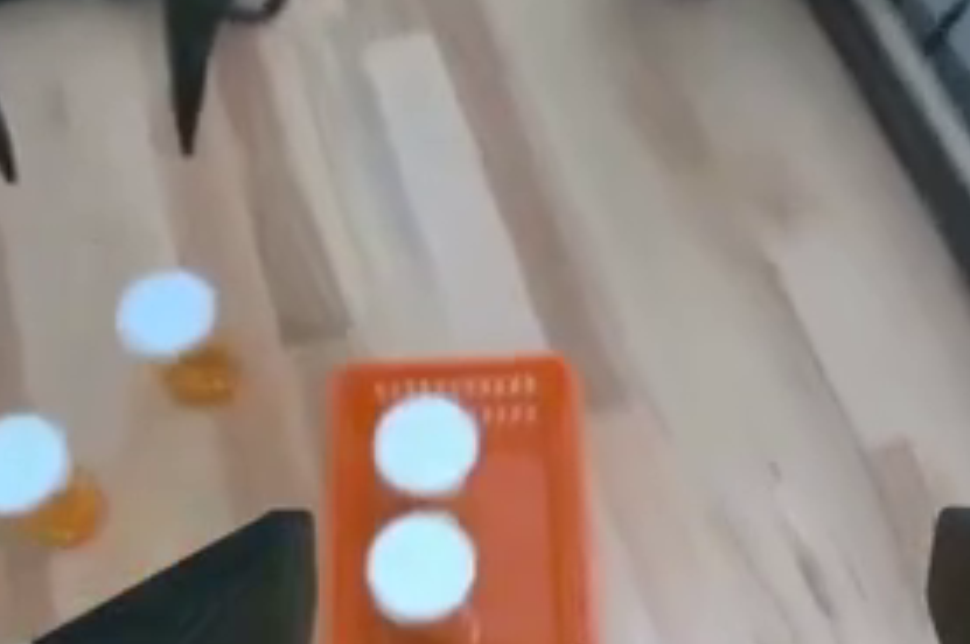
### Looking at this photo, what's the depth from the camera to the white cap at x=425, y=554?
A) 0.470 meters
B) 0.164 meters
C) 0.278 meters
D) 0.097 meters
A) 0.470 meters

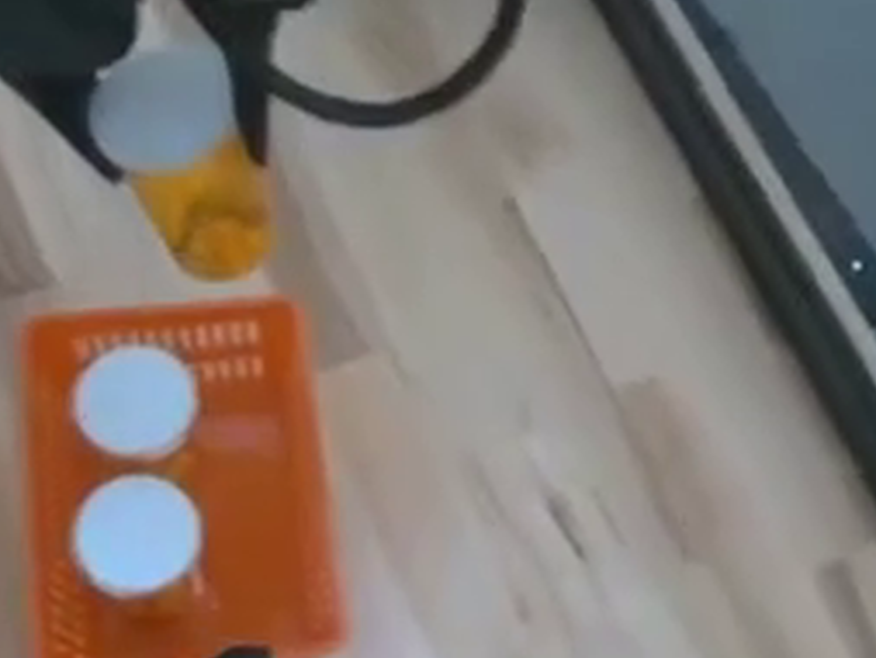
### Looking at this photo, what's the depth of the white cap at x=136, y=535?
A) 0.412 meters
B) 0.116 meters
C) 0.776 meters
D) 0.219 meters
A) 0.412 meters

